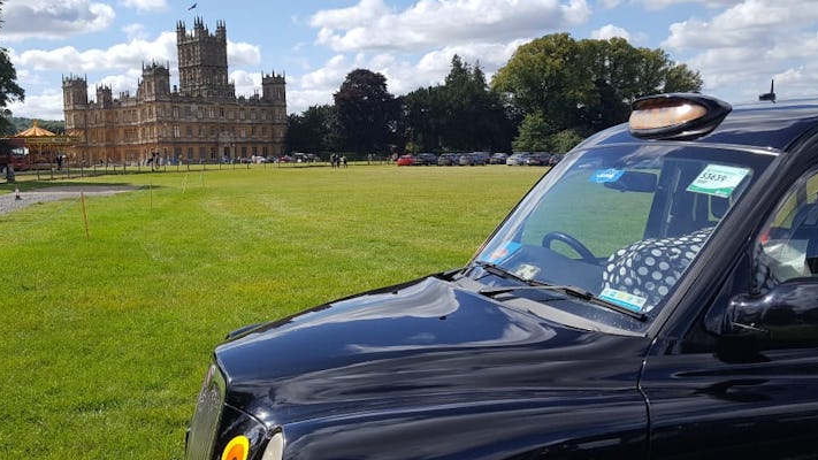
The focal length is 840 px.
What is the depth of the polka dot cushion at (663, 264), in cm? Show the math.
Edge pixels: (707, 227), (643, 313)
Physical size ≈ 36.0 cm
Size in the image = √((707 - 643)² + (313 - 227)²) = 107 px
Distance = focal length · physical size / size in the image = 840 · 36.0 / 107 = 282.6 cm
